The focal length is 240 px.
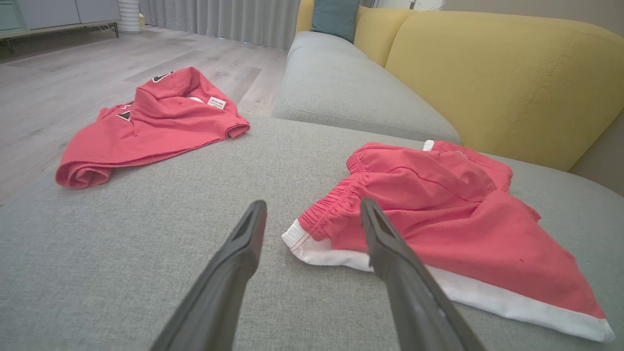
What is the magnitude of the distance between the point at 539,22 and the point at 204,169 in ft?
2.95

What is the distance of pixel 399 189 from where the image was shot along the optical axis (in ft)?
0.75

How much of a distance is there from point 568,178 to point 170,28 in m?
4.20

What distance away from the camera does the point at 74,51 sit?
1.72 metres

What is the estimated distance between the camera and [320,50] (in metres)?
1.29

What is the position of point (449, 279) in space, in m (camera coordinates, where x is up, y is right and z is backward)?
(-0.084, 0.124, -0.212)

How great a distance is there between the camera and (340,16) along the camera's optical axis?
2.35 metres

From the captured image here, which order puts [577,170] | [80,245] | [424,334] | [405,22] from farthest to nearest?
1. [405,22]
2. [577,170]
3. [80,245]
4. [424,334]

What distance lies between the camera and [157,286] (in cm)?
17.3

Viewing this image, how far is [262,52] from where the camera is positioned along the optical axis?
2.88 metres

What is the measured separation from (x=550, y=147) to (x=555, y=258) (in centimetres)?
61.0

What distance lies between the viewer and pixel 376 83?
86.0 cm

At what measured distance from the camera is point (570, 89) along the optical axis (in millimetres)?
537

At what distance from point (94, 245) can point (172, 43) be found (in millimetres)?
3054

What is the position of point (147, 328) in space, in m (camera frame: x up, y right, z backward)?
(-0.095, -0.109, -0.153)

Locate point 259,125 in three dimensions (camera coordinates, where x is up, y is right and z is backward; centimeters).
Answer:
(10.4, -8.9, -40.7)

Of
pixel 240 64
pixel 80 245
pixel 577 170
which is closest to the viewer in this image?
pixel 80 245

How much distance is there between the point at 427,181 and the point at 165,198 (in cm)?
26.3

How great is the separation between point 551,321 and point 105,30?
12.088ft

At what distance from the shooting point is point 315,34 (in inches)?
82.12

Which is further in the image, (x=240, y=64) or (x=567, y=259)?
(x=240, y=64)

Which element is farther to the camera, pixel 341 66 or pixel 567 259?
pixel 341 66

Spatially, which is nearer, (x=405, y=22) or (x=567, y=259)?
(x=567, y=259)
